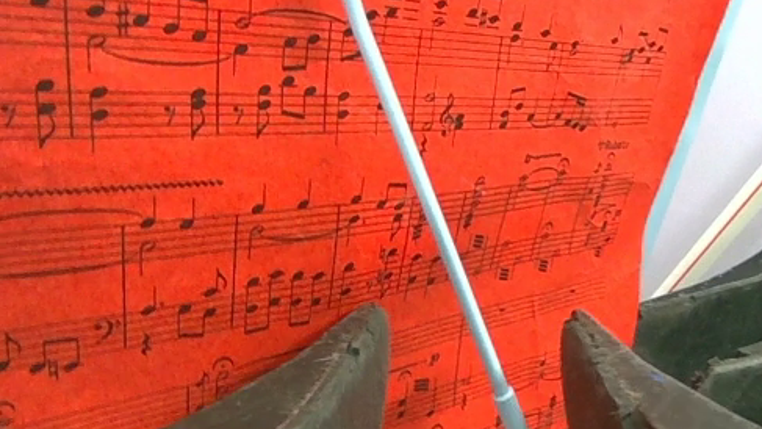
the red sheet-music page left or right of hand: Left.
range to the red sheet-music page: 10.6 cm.
